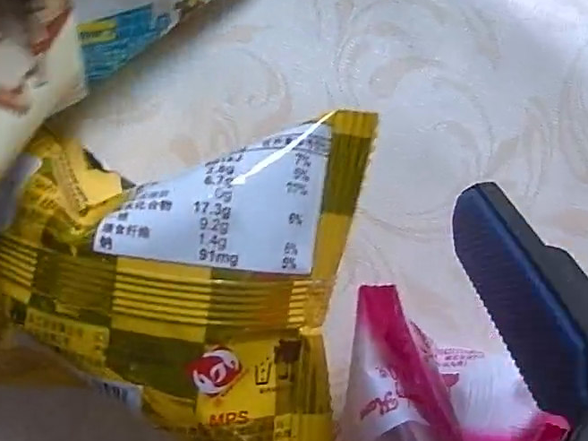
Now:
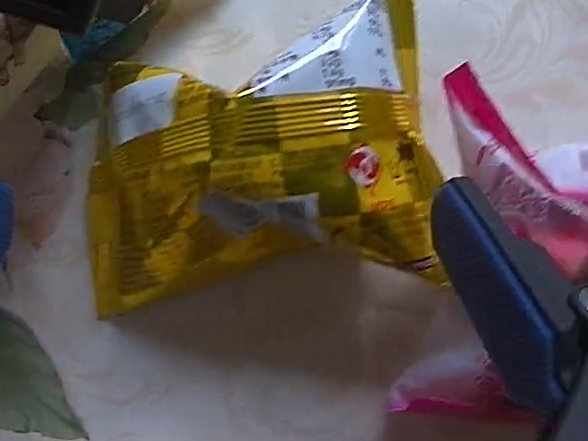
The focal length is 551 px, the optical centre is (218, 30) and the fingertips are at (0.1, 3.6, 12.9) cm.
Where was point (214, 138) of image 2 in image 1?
[37, 280]
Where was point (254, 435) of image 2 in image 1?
out of view
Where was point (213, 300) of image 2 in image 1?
[52, 401]
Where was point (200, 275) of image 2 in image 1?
[40, 381]
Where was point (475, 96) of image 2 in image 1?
[391, 315]
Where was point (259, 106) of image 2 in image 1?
[95, 264]
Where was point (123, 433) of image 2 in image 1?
out of view
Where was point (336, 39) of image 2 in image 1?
[235, 187]
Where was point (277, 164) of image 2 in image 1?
[102, 340]
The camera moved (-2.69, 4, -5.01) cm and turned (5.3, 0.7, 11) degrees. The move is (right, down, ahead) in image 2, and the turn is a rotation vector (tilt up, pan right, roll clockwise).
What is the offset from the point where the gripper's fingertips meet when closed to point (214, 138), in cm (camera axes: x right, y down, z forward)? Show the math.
In image 1: (37, 280)
Lens distortion: too large to triangulate
Depth: about 14.9 cm
Right of the camera = (x - centre x) * depth / focal length = (214 - 218) * 14.9 / 551 = -0.1 cm
Down from the camera = (y - centre y) * depth / focal length = (138 - 30) * 14.9 / 551 = 2.9 cm
From the fingertips = (right, down, depth) - fingertips = (-0.1, 2.9, 14.9) - (0.1, 3.6, 12.9) = (-0.2, -0.7, 2.0) cm
Would the fingertips close on that exact spot? no
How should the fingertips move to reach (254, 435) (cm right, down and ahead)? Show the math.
In image 1: out of view, so can't triangulate
Depth: about 14.2 cm
Right of the camera: about 1.2 cm
Down from the camera: about 13.0 cm
From the fingertips = (right, down, depth) - fingertips = (1.2, 13.0, 14.2) - (0.1, 3.6, 12.9) = (1.1, 9.4, 1.3) cm
Would the fingertips close on that exact spot? no
